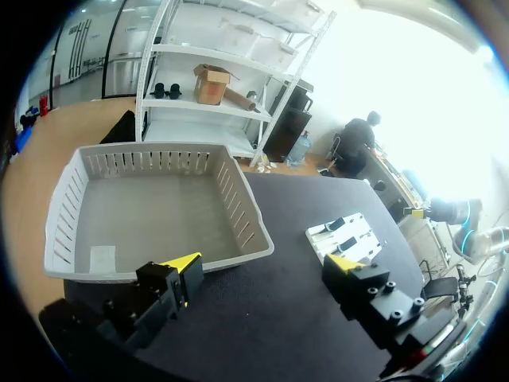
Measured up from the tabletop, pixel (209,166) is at 0.018 m.
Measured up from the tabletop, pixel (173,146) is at 0.059 m.
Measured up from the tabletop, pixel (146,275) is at 0.170 m.
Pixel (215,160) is 0.035 m above the tabletop.
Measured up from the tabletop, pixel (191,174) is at 0.000 m.
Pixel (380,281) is 0.210 m above the tabletop.
